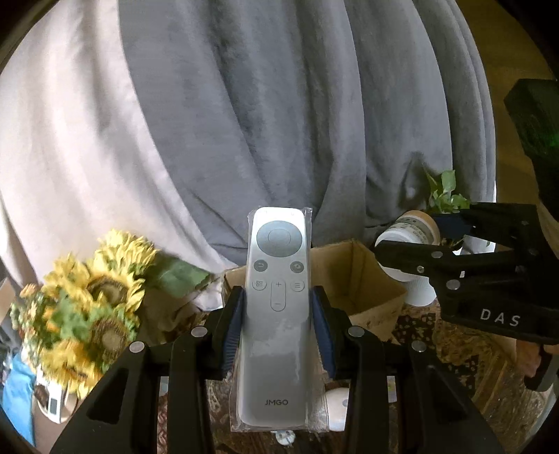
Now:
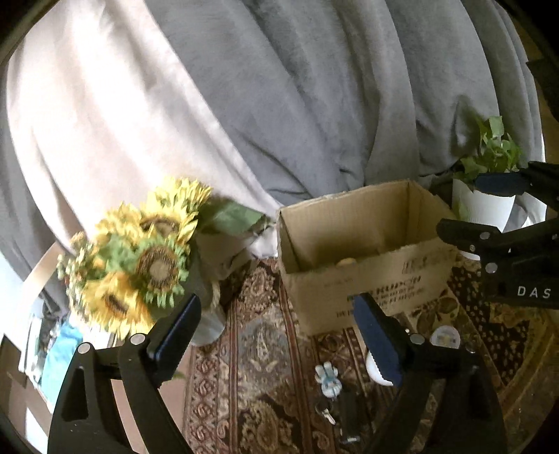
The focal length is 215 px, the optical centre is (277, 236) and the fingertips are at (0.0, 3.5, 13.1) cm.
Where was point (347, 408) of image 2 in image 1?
[302, 451]
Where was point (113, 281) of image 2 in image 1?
[69, 352]
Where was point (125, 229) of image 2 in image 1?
[75, 293]
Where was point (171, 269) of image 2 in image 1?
[123, 341]
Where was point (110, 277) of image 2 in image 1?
[65, 344]
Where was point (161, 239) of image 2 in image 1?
[111, 309]
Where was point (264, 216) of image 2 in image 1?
[208, 275]
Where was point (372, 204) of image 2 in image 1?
[317, 264]
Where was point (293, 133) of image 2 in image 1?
[241, 193]
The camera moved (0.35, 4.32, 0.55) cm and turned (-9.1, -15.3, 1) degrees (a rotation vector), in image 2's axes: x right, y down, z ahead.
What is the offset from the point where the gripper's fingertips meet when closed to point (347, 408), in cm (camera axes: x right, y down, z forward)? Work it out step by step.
Same point in image 1: (302, 451)
Lens distortion: too large to triangulate
Depth ≈ 19.1 cm
Right of the camera ≈ 8.7 cm
Down from the camera ≈ 21.2 cm
From the fingertips = (right, down, depth) − fingertips = (8.7, 21.2, 19.1) − (0.0, 3.5, 13.1) = (8.7, 17.7, 6.0) cm
Between the fingers? no
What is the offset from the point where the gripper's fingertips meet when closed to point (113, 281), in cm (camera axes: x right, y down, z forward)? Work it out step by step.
Same point in image 1: (69, 352)
Lens distortion: too large to triangulate
Depth ≈ 15.6 cm
Right of the camera ≈ -15.5 cm
Down from the camera ≈ 4.2 cm
From the fingertips = (right, down, depth) − fingertips = (-15.5, 4.2, 15.6) − (0.0, 3.5, 13.1) = (-15.5, 0.7, 2.5) cm
Between the fingers? no
